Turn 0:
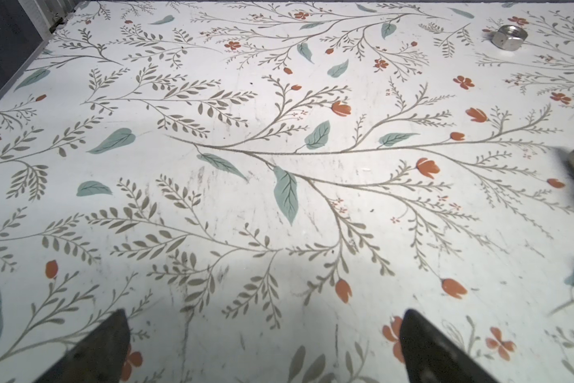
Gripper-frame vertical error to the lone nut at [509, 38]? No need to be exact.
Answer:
The lone nut at [509, 38] is 8 cm up.
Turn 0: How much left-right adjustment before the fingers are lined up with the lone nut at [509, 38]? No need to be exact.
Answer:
Estimate: 24 cm to the right.
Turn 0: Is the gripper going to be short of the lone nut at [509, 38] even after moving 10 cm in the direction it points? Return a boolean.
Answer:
true
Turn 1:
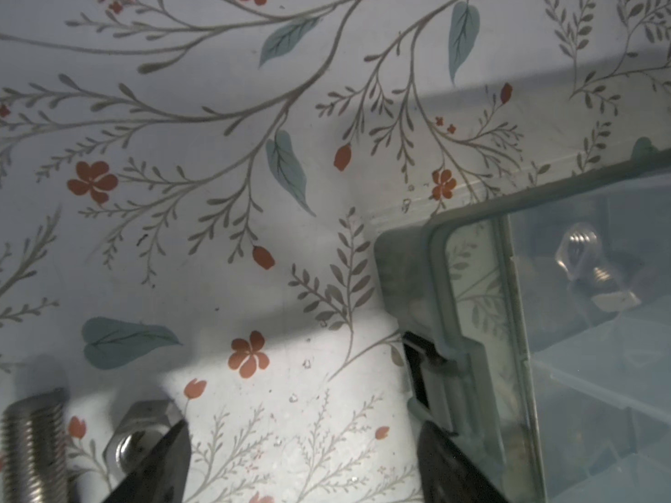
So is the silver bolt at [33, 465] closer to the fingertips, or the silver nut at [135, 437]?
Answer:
The closer one is the silver nut.
